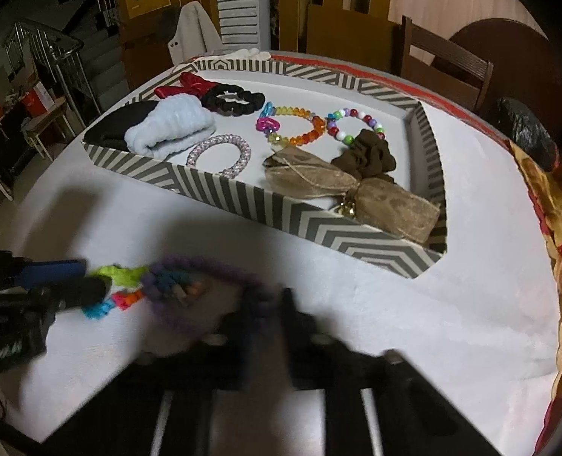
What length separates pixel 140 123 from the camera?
0.522 feet

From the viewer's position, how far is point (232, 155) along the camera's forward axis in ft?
0.628

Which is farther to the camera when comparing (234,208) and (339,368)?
(234,208)

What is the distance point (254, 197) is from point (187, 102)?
0.431 feet

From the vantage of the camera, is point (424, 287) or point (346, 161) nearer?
point (424, 287)

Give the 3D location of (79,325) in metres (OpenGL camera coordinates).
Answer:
(-0.140, -0.068, -0.105)

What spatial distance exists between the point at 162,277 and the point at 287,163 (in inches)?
4.09

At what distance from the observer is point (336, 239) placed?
5.28 inches

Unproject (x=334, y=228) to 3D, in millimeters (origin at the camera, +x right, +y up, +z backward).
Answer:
(29, 0, -125)

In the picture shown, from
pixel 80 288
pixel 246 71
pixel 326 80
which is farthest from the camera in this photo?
pixel 246 71

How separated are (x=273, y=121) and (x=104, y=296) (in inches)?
8.21

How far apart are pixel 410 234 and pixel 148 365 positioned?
0.145 meters

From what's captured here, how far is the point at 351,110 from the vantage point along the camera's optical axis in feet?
0.767

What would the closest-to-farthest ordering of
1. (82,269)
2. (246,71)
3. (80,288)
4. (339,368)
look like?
1. (339,368)
2. (80,288)
3. (82,269)
4. (246,71)

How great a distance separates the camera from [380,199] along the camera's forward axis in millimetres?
131

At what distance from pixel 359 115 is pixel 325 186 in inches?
6.00

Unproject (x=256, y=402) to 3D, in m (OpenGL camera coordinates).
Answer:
(-0.011, -0.090, -0.095)

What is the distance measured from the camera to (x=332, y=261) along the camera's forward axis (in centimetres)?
14.2

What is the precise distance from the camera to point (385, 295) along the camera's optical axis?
0.131 metres

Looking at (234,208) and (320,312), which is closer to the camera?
(320,312)

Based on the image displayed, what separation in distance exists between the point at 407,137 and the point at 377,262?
0.176 metres

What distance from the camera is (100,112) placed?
1.457m

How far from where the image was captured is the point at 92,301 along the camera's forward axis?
10.3cm
